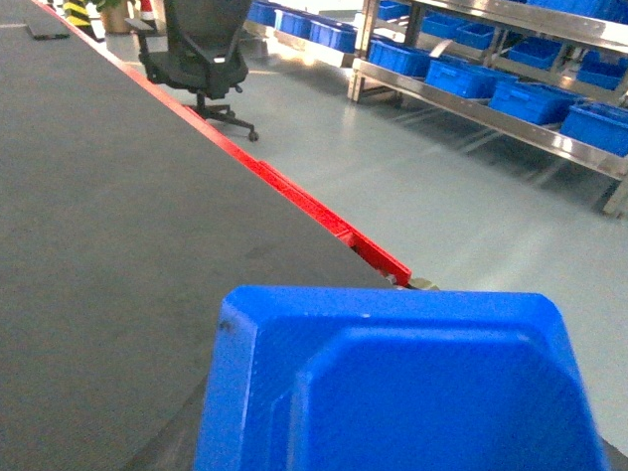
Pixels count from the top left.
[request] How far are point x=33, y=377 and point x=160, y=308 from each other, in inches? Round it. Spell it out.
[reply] Five inches.
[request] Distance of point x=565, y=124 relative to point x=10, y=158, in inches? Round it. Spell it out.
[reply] One hundred one inches.
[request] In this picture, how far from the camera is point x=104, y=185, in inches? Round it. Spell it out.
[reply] Twenty-three inches.
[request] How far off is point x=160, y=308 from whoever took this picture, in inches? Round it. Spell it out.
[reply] Sixteen inches.
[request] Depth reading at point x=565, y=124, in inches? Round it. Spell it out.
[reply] Eighty-nine inches.
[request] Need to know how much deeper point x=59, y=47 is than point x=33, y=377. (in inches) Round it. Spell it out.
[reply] Twenty-eight inches.
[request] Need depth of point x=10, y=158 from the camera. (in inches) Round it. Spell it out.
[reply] Twenty-five inches.
